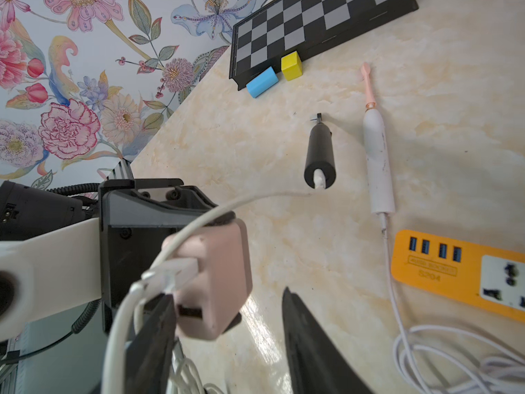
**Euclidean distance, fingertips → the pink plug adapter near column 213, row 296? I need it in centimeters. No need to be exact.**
About 1 cm

